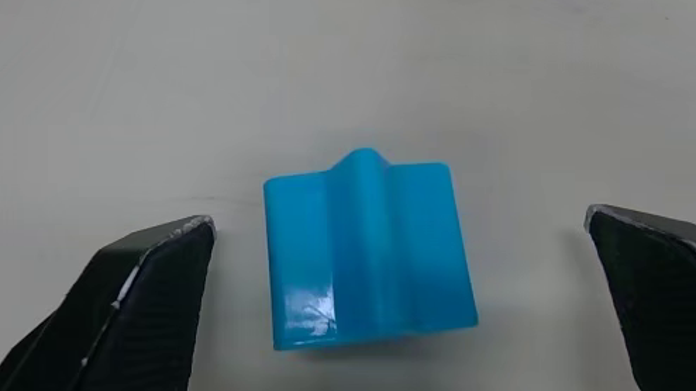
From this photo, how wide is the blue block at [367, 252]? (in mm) about 31 millimeters
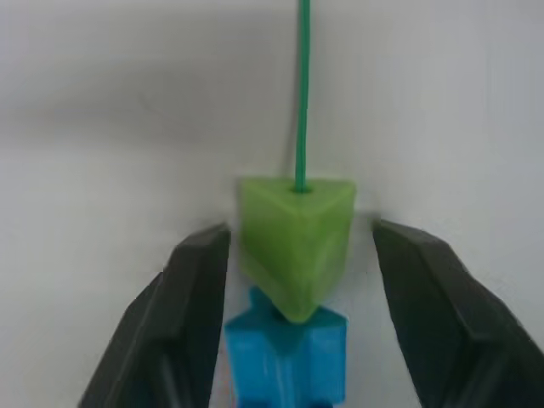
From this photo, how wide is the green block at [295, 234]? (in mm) about 29 millimeters
